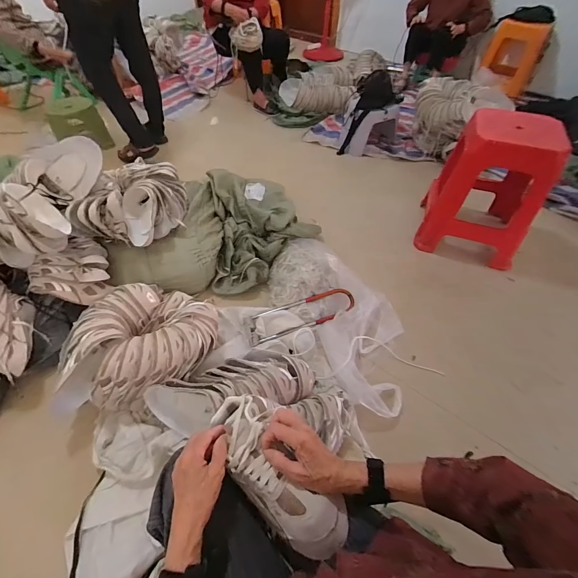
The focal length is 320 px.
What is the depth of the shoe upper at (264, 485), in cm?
48.8
